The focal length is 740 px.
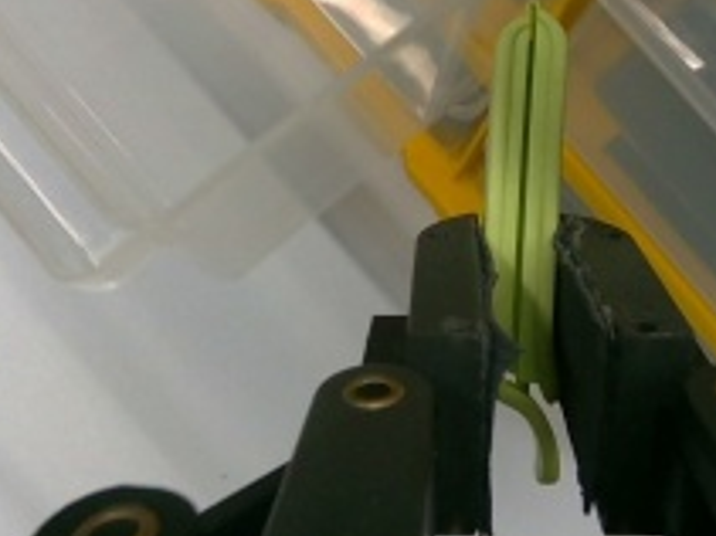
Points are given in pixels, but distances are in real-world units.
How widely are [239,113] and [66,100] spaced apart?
0.225 ft

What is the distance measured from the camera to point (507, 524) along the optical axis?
11.61 inches

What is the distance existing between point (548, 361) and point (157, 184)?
24.9cm

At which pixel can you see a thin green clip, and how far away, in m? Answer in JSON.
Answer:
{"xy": [524, 212], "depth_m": 0.084}

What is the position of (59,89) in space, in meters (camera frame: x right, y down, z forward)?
(-0.121, -0.073, 0.316)

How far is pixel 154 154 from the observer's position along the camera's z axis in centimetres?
31.4

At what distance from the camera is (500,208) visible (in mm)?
85

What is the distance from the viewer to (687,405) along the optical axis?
0.219 feet

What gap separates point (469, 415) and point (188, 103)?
0.27 meters

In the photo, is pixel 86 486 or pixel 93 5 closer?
pixel 86 486

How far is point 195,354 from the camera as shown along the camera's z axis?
30.1 cm

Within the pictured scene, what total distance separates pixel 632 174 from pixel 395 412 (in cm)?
13.9

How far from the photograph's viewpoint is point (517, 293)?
0.09 meters

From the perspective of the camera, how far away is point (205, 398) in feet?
0.98

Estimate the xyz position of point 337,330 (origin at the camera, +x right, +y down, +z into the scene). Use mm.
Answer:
(-7, 25, 305)

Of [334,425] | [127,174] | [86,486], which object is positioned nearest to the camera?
[334,425]

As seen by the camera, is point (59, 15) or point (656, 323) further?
point (59, 15)

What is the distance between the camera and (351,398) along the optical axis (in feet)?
0.23
